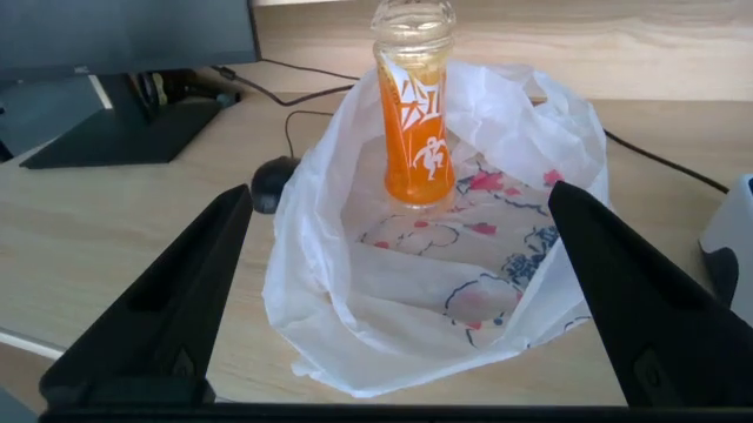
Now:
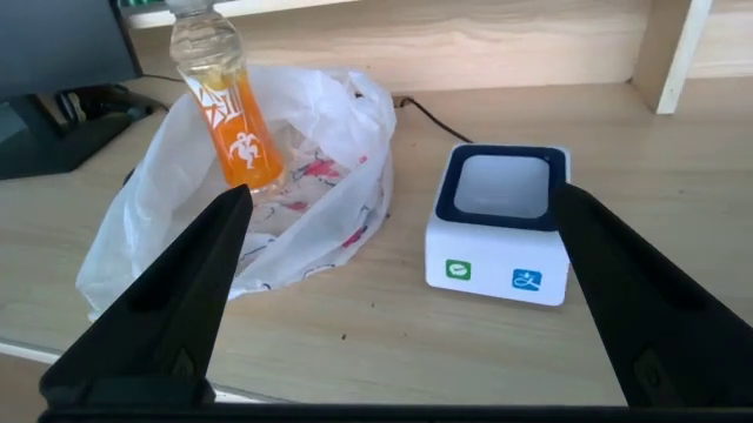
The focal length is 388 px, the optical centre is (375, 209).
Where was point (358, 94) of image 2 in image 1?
[537, 98]
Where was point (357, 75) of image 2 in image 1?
[542, 76]
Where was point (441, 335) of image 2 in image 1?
out of view
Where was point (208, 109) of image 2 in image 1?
[406, 107]
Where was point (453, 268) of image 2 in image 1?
out of view
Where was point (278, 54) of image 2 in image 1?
hidden
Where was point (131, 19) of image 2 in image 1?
out of view
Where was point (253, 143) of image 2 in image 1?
[440, 151]
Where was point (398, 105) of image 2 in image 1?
hidden
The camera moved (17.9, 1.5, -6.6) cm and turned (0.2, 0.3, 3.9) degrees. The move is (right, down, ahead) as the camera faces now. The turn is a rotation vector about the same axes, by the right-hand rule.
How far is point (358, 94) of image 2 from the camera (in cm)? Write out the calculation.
In image 1: (537, 98)
Lens distortion: small
With the camera's turn undone = (537, 98) rotated by (-0.2, -0.3, -3.9) degrees = (527, 89)
Disparity in x = 527 - 358 = 169 px
Pixels from centre = 527 - 375 = 152 px
Depth = (focal length * move right - pixels from centre * move ahead) / disparity = (388 * 17.9 - 152 * (-6.6)) / 169 = (6945.2 - (-1003.2)) / 169 = 7948.4 / 169 = 47.0 cm
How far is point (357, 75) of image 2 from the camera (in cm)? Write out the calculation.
In image 1: (542, 76)
Lens distortion: small
With the camera's turn undone = (542, 76) rotated by (-0.2, -0.3, -3.9) degrees = (530, 67)
Disparity in x = 530 - 357 = 173 px
Pixels from centre = 530 - 375 = 155 px
Depth = (focal length * move right - pixels from centre * move ahead) / disparity = (388 * 17.9 - 155 * (-6.6)) / 173 = (6945.2 - (-1023)) / 173 = 7968.2 / 173 = 46.1 cm
